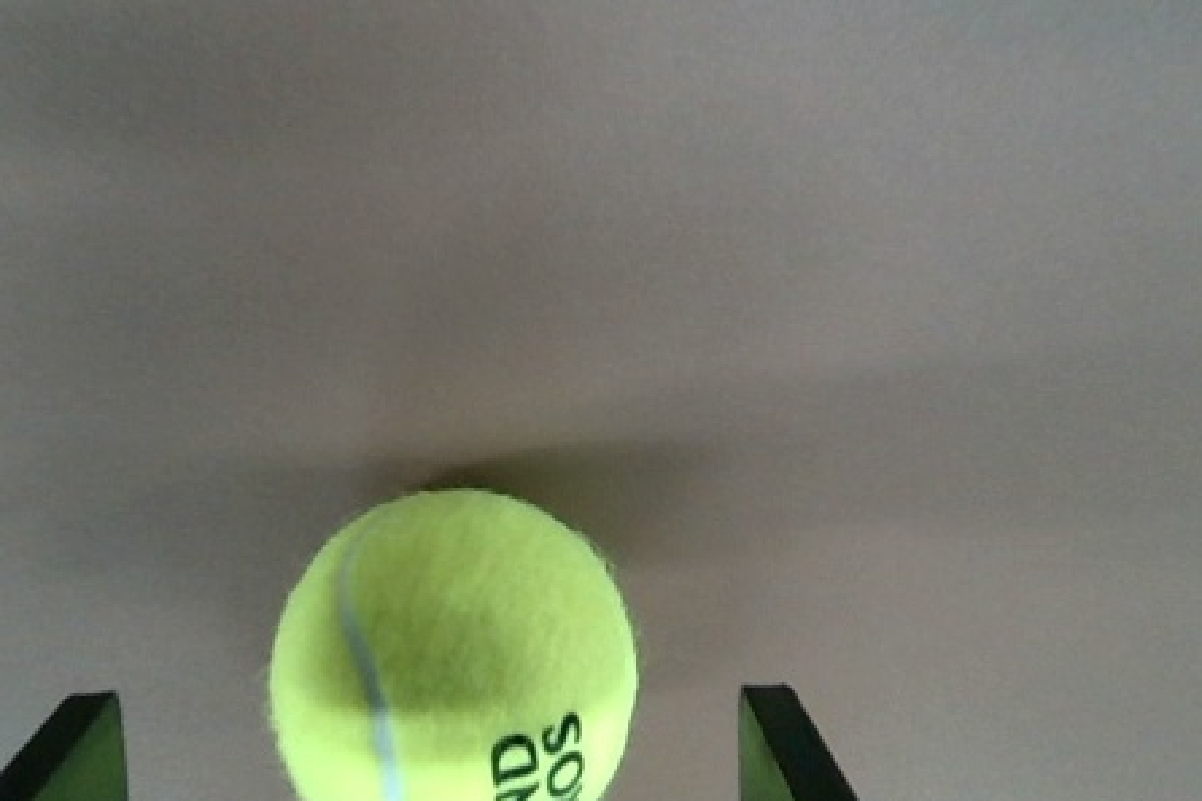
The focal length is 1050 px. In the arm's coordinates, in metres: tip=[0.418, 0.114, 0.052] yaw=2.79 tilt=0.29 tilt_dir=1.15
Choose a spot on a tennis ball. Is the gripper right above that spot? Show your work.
Tennis ball: pixel (451, 672)
Going straight down, the gripper lands at: (433, 707)
Offset right in the image ≈ 0.004 m
Offset up in the image ≈ 0.008 m
Image right, in the arm's axes = (cos(yaw), sin(yaw)) = (cos(2.79), sin(2.79)) = (-0.939, 0.344)
Image up, in the arm's axes = (-sin(yaw), cos(yaw)) = (-0.344, -0.939)
Move = offset right * image right + offset up * image up = 0.004 * (-0.939, 0.344) + 0.008 * (-0.344, -0.939) = (-0.007, -0.006) m
New position = tip + move = (0.418, 0.114) + (-0.007, -0.006) = (0.411, 0.108) m
Length of the move = sqrt((-0.007)^2 + (-0.006)^2) = 0.009 m
Lined up (within 0.02 m)? 0.009 < 0.02, so yes
